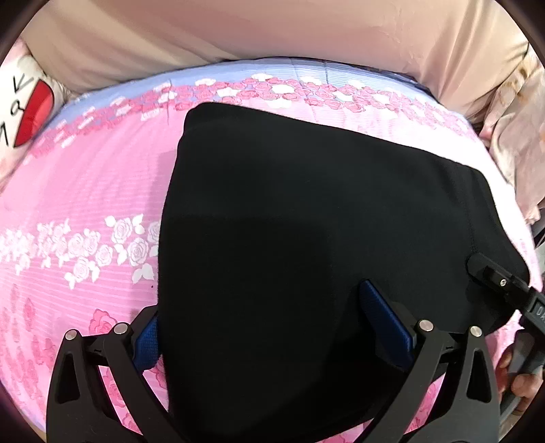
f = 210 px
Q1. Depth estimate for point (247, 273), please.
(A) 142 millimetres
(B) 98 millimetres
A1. (B) 98 millimetres

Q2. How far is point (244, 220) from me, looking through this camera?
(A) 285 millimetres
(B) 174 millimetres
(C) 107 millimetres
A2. (C) 107 millimetres

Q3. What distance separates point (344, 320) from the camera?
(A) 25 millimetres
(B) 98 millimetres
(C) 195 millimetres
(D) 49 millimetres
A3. (B) 98 millimetres

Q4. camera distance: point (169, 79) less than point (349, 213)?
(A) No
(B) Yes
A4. (A) No

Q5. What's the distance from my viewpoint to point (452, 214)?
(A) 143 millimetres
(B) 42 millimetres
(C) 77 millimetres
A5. (A) 143 millimetres

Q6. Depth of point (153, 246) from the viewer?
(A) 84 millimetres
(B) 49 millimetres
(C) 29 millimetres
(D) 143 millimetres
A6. (D) 143 millimetres

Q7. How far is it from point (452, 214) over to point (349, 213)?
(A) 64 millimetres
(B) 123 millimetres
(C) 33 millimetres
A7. (B) 123 millimetres

